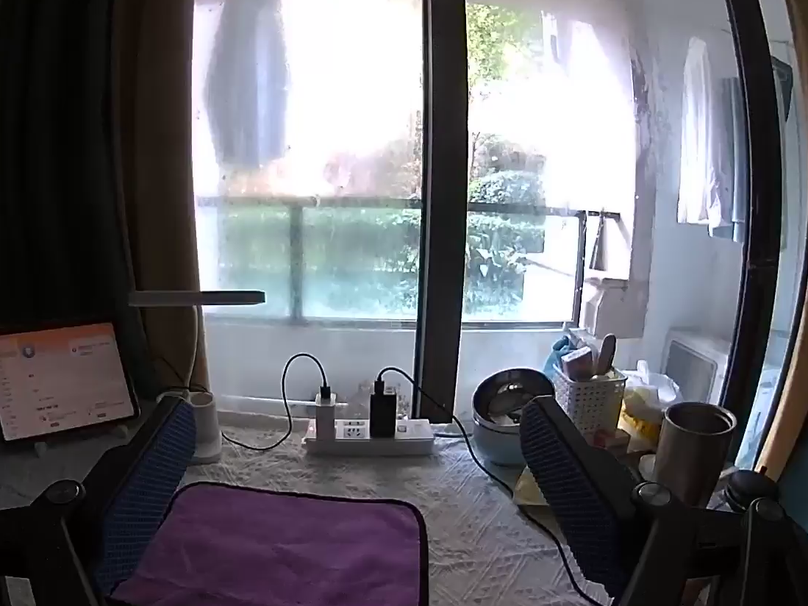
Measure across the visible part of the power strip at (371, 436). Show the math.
True size ≈ 19.3 cm
Edge pixels: (303, 438), (433, 436)
Size in pixels = √((433 − 303)² + (438 − 436)²) = 130 px
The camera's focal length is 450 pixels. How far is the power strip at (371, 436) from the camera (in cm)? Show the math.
Depth = focal length × true size ÷ size in pixels = 450 × 19.3 ÷ 130 = 66.8 cm
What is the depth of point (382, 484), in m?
0.558
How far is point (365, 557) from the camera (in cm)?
40.5
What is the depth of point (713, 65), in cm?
76.9
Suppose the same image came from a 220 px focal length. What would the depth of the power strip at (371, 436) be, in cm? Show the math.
Depth = focal length × true size ÷ size in pixels = 220 × 19.3 ÷ 130 = 32.7 cm
